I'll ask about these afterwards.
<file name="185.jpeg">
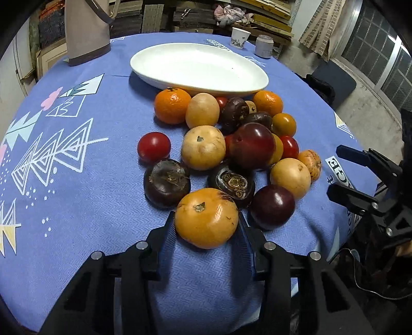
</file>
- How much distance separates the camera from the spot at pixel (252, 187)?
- 0.133 m.
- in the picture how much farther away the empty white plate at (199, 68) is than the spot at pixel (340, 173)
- 0.069 m.
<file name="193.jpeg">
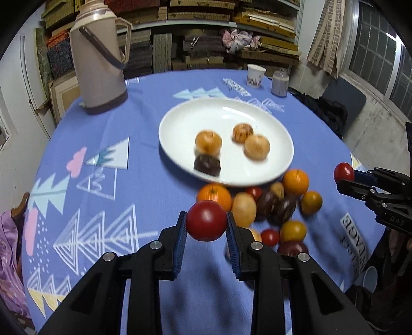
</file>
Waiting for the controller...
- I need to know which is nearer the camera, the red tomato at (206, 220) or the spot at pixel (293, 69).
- The red tomato at (206, 220).
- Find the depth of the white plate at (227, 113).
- 0.358 m.
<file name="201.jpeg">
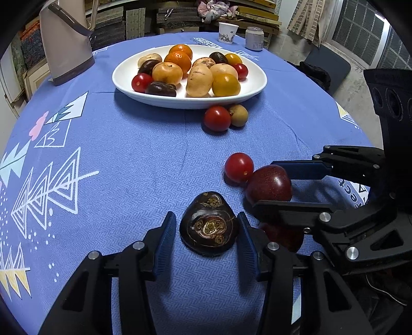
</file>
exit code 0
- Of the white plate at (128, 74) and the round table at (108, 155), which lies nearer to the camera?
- The round table.
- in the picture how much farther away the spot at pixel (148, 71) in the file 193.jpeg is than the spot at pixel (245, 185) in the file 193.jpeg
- 0.911 m.
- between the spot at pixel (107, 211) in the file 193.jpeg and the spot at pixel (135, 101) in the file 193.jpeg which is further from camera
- The spot at pixel (135, 101) in the file 193.jpeg.
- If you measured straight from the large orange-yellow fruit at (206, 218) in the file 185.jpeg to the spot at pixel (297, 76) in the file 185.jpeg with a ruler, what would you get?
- 0.586 m.
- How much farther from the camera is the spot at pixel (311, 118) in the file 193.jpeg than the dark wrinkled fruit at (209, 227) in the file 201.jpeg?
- 0.314 m.
